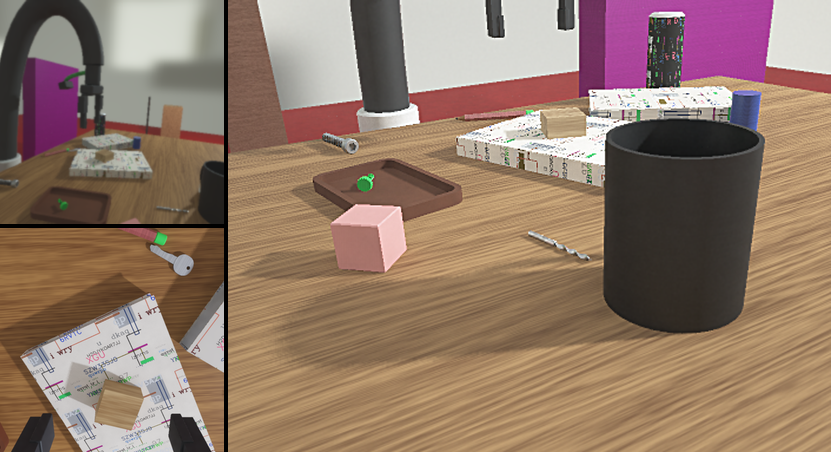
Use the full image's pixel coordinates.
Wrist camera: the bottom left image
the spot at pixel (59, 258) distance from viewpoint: 0.229 meters
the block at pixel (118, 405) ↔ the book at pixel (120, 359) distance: 0.052 meters
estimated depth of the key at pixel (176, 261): 0.229 meters
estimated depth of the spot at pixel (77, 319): 0.251 meters
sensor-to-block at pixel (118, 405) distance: 0.235 meters
